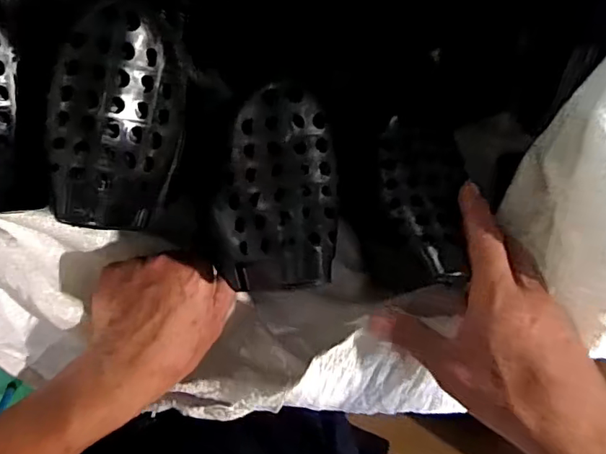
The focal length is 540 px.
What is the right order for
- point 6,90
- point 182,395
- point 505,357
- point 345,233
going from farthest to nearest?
1. point 345,233
2. point 182,395
3. point 505,357
4. point 6,90

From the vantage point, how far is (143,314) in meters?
0.35

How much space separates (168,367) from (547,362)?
225 millimetres

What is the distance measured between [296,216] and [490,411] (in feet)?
0.52

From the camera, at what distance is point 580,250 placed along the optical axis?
14.26 inches

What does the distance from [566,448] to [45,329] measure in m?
0.34

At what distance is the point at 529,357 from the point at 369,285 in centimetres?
14.9

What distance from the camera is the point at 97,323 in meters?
0.36

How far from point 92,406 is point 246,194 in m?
0.17

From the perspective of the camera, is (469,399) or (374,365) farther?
(374,365)

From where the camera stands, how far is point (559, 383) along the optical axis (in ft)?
1.09

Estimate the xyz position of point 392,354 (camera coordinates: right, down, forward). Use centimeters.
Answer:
(5.9, 9.0, 39.8)

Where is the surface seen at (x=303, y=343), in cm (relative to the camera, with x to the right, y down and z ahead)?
(-0.3, 9.7, 45.6)

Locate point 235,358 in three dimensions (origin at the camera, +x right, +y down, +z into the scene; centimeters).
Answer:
(-5.7, 10.8, 43.8)

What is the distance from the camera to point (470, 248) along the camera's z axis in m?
0.38

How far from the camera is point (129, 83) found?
11.41 inches

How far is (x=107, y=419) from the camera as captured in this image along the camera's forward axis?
0.33 meters

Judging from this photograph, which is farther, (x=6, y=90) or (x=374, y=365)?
(x=374, y=365)

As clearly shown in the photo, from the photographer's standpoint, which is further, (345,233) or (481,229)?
(345,233)

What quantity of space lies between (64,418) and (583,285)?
0.33 metres

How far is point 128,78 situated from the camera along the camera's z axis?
28.9 centimetres

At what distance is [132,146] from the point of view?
0.30m

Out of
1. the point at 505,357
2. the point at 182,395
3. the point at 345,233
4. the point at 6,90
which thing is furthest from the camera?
the point at 345,233
